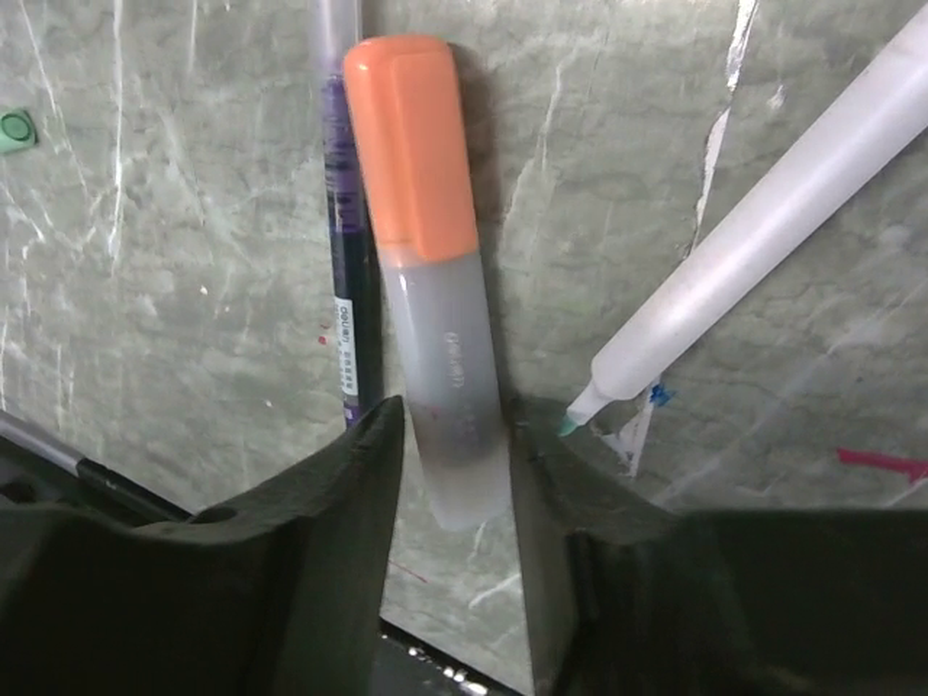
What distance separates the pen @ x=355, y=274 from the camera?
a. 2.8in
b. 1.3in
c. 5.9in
c

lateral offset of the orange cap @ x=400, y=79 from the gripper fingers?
0.4in left.

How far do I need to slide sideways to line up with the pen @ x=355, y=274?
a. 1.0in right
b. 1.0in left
b

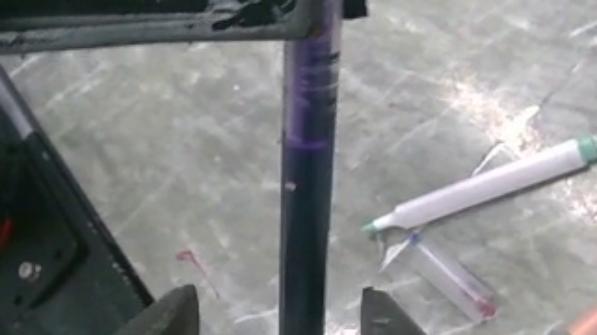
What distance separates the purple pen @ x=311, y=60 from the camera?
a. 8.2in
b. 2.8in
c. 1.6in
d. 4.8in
d

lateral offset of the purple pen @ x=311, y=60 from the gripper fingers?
0.3in right.

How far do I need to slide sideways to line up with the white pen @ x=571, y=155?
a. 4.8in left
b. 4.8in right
b

